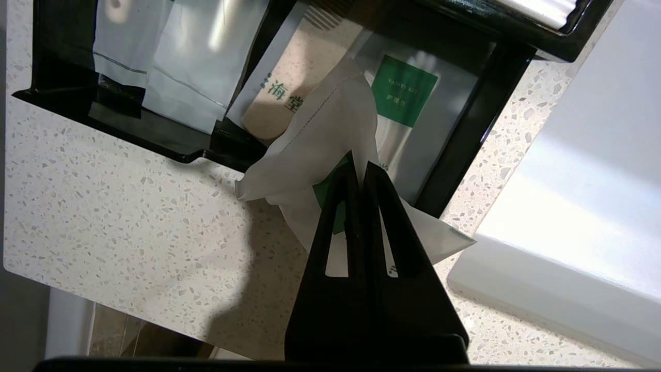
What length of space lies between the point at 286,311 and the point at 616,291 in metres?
0.367

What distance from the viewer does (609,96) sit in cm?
32.3

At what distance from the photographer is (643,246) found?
1.201 feet

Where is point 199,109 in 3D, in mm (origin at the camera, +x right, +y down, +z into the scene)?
(-72, -45, 185)

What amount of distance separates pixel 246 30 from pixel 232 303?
19.6 centimetres

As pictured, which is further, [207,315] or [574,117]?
[574,117]

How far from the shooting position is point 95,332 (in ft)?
2.145

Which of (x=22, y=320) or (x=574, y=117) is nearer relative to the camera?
(x=574, y=117)

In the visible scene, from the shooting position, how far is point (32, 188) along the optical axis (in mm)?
241

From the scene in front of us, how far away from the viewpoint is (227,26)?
167mm

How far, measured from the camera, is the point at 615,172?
0.347 m

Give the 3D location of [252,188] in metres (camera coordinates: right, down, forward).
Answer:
(-0.032, -0.001, 0.140)

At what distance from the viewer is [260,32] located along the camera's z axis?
0.567ft

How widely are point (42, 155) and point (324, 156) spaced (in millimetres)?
218

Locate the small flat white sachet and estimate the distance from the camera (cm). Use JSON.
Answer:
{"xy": [319, 140], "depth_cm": 13.2}

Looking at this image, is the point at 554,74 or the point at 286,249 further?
the point at 286,249

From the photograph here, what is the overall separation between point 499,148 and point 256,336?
228mm

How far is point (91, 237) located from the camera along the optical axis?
252 mm
